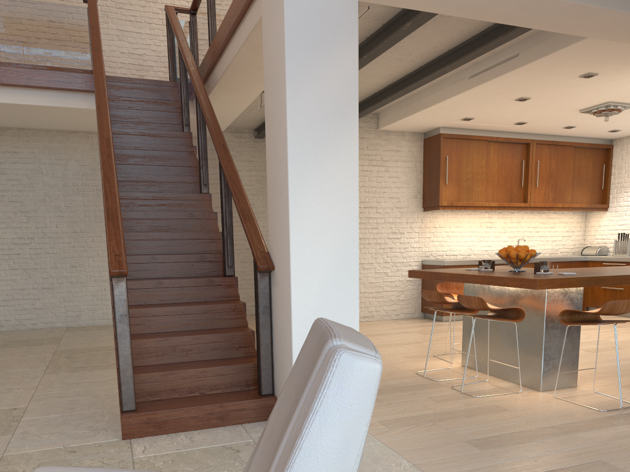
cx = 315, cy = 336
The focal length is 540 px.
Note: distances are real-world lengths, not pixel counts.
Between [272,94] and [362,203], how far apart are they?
478 cm

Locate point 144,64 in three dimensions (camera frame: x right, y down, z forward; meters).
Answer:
(-2.54, -4.04, 7.98)

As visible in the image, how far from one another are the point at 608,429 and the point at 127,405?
300cm

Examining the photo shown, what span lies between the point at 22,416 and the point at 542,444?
11.5ft

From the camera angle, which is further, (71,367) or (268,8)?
(71,367)

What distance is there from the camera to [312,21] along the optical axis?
118 inches

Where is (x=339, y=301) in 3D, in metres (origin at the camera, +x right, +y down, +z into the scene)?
(0.15, -0.21, 3.30)

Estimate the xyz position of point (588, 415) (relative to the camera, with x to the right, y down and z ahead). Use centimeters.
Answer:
(185, 54, 362)

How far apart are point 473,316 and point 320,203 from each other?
64.9 inches

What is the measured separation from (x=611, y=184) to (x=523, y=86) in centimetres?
416

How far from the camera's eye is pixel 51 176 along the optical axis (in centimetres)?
777

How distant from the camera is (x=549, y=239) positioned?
924cm

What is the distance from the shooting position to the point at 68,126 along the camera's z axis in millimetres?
7521

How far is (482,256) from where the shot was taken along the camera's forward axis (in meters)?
8.79

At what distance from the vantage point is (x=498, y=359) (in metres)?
4.65

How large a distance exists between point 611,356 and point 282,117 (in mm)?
4246

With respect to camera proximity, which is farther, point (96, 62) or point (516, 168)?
point (516, 168)

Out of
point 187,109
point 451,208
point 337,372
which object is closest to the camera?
point 337,372

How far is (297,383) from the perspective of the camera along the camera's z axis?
1.17 meters

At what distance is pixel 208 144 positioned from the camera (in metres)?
4.94

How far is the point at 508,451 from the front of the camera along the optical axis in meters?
3.03

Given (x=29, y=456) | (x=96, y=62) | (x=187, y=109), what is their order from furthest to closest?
(x=187, y=109), (x=96, y=62), (x=29, y=456)

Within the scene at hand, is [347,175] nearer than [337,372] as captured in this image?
No
